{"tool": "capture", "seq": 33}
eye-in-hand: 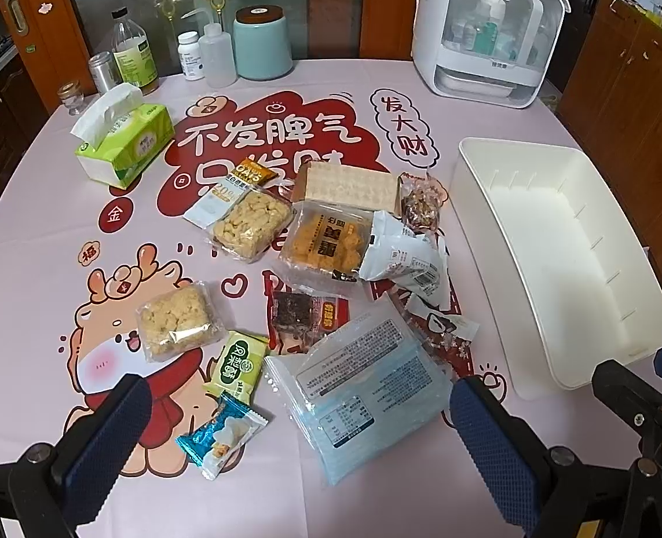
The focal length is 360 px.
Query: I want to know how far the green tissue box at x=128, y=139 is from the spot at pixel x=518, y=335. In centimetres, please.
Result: Estimated: 55 cm.
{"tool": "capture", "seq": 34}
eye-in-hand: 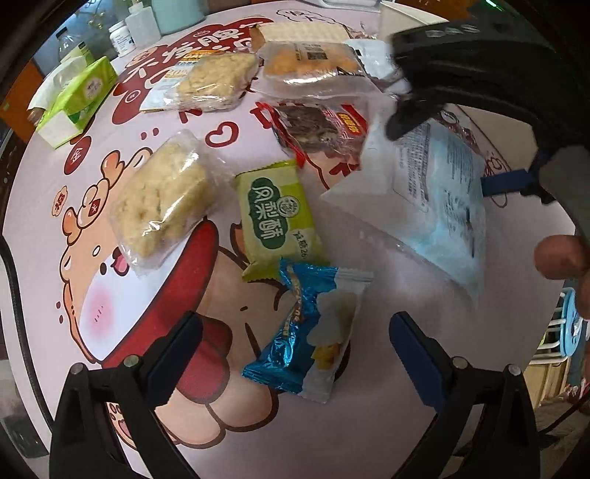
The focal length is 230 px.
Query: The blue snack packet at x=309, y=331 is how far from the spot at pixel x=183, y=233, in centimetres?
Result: They're about 10 cm apart.
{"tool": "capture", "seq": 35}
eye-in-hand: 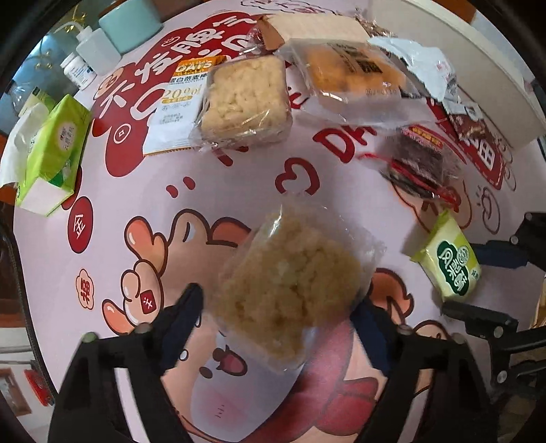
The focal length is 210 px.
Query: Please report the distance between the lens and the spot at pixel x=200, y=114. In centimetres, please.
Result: Roughly 13 cm.
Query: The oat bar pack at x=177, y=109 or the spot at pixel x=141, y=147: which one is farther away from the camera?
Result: The spot at pixel x=141, y=147 lies farther out.
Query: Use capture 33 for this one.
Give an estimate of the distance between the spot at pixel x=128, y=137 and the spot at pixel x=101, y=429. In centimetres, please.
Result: Approximately 48 cm.
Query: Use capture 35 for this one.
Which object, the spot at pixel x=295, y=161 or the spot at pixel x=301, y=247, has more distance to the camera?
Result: The spot at pixel x=295, y=161 is further.
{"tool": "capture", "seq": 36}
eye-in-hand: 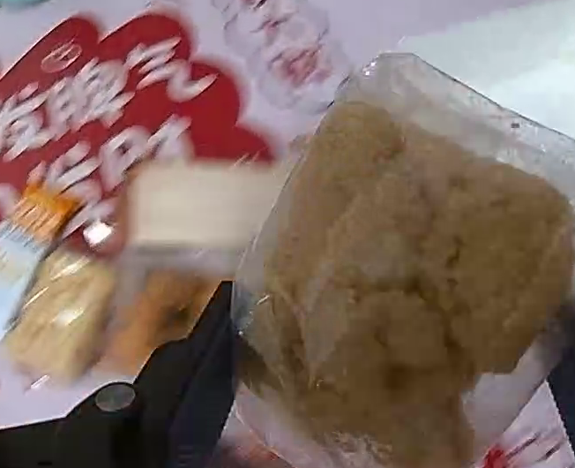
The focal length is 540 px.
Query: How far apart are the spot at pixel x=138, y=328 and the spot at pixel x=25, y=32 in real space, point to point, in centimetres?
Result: Estimated: 37 cm.
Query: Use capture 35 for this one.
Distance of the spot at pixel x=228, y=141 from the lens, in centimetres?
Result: Maybe 13 cm.
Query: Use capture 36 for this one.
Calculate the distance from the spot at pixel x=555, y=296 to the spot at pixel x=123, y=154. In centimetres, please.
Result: Roughly 39 cm in a straight line.
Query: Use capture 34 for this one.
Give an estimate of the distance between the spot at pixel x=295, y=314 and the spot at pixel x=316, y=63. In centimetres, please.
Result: I'd say 19 cm.
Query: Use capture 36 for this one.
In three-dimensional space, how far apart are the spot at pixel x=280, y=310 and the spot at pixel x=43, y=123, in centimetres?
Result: My estimate is 42 cm.
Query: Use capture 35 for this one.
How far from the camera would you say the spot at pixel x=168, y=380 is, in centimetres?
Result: Looks like 12 cm.
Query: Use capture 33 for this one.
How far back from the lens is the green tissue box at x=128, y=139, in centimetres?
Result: Maybe 42 cm.
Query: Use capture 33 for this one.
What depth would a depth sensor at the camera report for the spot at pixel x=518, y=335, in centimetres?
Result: 33 cm.
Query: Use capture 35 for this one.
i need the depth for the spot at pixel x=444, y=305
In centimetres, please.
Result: It's about 11 cm away.
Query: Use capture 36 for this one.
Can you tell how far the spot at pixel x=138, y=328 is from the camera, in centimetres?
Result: The camera is 31 cm from the spot at pixel x=138, y=328.
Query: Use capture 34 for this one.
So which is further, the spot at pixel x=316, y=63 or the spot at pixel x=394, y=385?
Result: I'd go with the spot at pixel x=316, y=63.
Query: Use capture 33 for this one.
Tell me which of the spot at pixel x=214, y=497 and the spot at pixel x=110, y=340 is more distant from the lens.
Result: The spot at pixel x=110, y=340 is deeper.
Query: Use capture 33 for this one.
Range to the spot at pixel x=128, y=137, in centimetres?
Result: That's 42 cm.
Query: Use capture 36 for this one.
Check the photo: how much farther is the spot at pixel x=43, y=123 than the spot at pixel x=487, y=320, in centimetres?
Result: It's 35 cm farther away.
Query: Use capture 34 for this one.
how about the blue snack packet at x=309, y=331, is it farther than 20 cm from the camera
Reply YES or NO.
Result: NO
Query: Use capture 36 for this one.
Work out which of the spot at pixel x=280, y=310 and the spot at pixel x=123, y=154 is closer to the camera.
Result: The nearer one is the spot at pixel x=280, y=310.
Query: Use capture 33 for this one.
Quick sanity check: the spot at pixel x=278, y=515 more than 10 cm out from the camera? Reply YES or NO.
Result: YES
